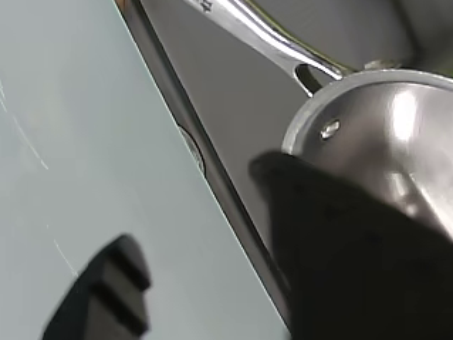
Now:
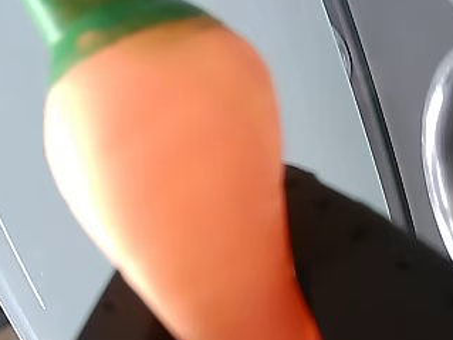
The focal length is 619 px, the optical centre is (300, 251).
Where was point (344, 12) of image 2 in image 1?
[187, 109]
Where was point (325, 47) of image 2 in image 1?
[175, 147]
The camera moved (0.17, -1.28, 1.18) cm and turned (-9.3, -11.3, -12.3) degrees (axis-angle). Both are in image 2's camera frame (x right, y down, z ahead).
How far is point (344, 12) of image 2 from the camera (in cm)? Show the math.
Same point in image 1: (187, 109)
Lens distortion: too large to triangulate
Depth by eye ~ 49.0 cm
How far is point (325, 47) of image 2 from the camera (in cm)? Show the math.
Same point in image 1: (175, 147)
Lens distortion: too large to triangulate
Depth by eye ~ 51.4 cm
